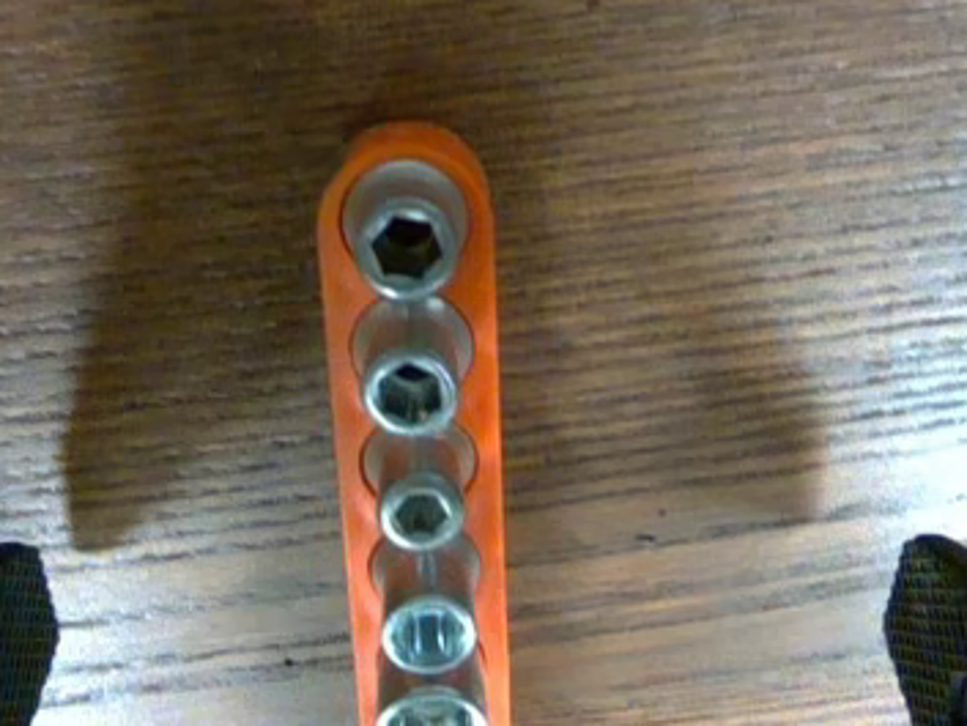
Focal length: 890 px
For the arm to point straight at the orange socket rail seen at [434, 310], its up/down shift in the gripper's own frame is 0.034 metres up.
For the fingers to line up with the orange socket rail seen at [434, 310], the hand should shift 0.003 metres to the left.
